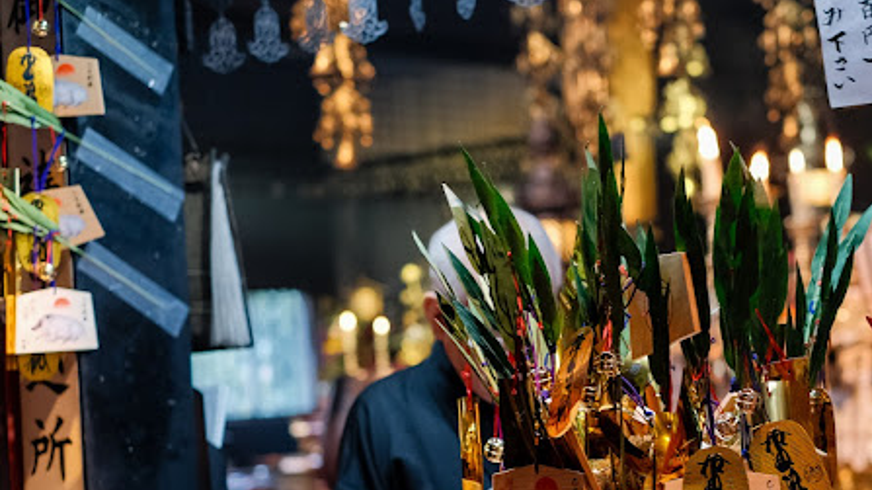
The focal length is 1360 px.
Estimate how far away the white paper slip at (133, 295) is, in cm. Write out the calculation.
Edge pixels: (79, 250), (186, 325)
True span ≈ 31.2 cm
Span in pixels = sqrt((186 - 79)^2 + (325 - 250)^2) = 131 px
Depth = focal length * true span / span in pixels = 1360 * 31.2 / 131 = 323.9 cm
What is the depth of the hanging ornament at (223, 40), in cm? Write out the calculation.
Edge pixels: (222, 14), (222, 74)
True span ≈ 15.8 cm
Span in pixels = 74 - 14 = 60 px
Depth = focal length * true span / span in pixels = 1360 * 15.8 / 60 = 358.1 cm
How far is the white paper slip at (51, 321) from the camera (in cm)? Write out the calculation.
Edge pixels: (15, 320), (95, 320)
True span ≈ 18.1 cm
Span in pixels = 95 - 15 = 80 px
Depth = focal length * true span / span in pixels = 1360 * 18.1 / 80 = 307.7 cm
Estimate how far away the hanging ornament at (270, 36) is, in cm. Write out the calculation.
Edge pixels: (262, 3), (281, 59)
True span ≈ 15.9 cm
Span in pixels = sqrt((281 - 262)^2 + (59 - 3)^2) = 59 px
Depth = focal length * true span / span in pixels = 1360 * 15.9 / 59 = 366.5 cm
